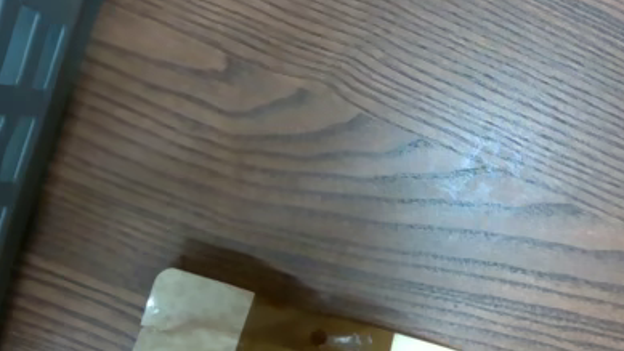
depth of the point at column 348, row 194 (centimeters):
25
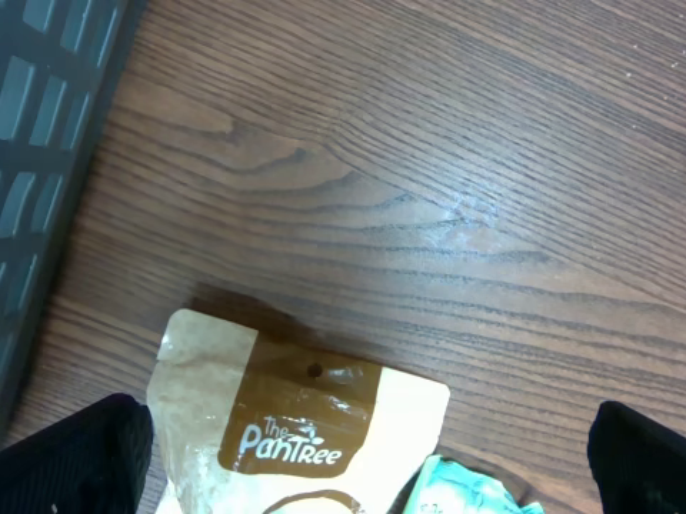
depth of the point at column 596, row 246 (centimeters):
26
